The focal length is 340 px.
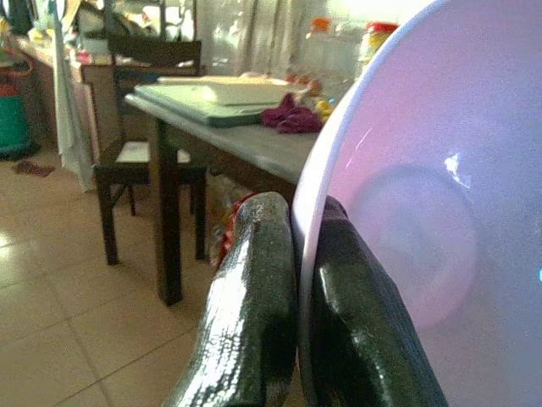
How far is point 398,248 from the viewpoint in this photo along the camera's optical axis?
0.445ft

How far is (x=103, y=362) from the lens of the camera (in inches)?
38.82

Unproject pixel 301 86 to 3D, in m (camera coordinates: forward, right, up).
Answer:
(1.056, 0.093, 0.343)

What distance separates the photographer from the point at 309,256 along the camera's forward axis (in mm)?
66

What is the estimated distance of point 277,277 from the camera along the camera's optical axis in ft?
0.198

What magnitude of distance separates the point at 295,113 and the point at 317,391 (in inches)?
29.26

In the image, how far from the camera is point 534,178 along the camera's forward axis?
137 mm

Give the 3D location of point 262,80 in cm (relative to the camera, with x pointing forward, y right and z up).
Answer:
(89.4, -2.3, 30.6)

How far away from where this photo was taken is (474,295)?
145 millimetres

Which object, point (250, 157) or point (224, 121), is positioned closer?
point (250, 157)

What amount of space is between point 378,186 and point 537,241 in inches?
2.84

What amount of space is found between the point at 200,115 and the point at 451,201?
65.8 centimetres

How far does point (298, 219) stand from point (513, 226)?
11.7 centimetres

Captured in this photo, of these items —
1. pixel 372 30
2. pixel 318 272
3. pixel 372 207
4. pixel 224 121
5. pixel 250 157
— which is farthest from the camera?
pixel 372 30

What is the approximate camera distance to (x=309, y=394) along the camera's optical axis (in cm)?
6.7

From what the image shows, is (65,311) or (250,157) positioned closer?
(250,157)

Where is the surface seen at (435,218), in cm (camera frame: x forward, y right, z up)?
(14.0, 6.7, -0.8)

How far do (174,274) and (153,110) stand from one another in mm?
571

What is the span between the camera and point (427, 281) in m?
0.141

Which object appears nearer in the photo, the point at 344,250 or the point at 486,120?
the point at 344,250

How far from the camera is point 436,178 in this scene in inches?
5.51

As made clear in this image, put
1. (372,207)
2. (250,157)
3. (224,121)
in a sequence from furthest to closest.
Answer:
1. (224,121)
2. (250,157)
3. (372,207)

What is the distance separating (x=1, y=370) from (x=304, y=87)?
1.180 meters
